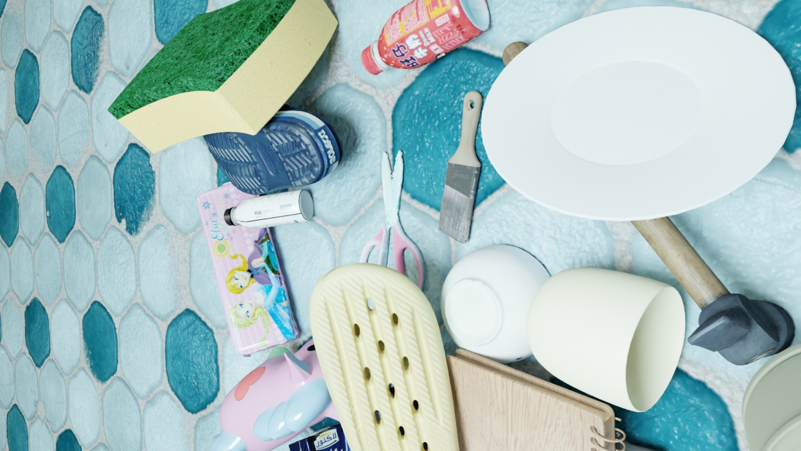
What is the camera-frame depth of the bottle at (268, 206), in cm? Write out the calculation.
Edge pixels: (223, 217), (313, 203)
Actual size across the line of sight ≈ 11.6 cm
Apparent size = √((313 − 223)² + (217 − 203)²) = 91 px
Focal length ≈ 570 px
Depth = focal length × actual size / apparent size = 570 × 11.6 / 91 = 72.7 cm
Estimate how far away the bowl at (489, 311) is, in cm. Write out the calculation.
Edge pixels: (500, 244), (500, 362)
Actual size across the line of sight ≈ 11.0 cm
Apparent size = 362 − 244 = 118 px
Depth = focal length × actual size / apparent size = 570 × 11.0 / 118 = 53.1 cm
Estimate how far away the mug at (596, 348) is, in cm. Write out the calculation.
Edge pixels: (526, 336), (684, 336)
Actual size across the line of sight ≈ 12.7 cm
Apparent size = 684 − 526 = 158 px
Depth = focal length × actual size / apparent size = 570 × 12.7 / 158 = 45.8 cm
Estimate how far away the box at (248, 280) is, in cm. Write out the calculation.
Edge pixels: (223, 184), (268, 348)
Actual size across the line of sight ≈ 23.7 cm
Apparent size = √((268 − 223)² + (348 − 184)²) = 170 px
Depth = focal length × actual size / apparent size = 570 × 23.7 / 170 = 79.5 cm
